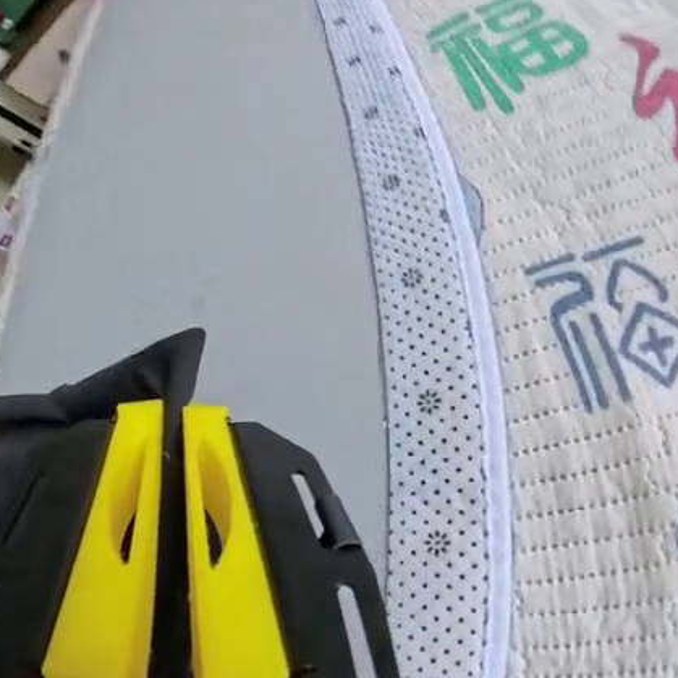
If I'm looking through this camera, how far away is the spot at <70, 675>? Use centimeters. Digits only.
4.4
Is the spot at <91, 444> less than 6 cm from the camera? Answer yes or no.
No.
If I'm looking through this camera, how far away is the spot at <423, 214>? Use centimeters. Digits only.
24.6
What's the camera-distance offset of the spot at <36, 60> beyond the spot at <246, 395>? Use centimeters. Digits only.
125.4
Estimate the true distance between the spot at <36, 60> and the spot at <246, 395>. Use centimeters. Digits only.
211.4
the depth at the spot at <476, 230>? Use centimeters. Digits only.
22.7
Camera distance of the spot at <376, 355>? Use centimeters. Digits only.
23.7
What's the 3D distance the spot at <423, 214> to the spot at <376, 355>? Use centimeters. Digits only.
7.8
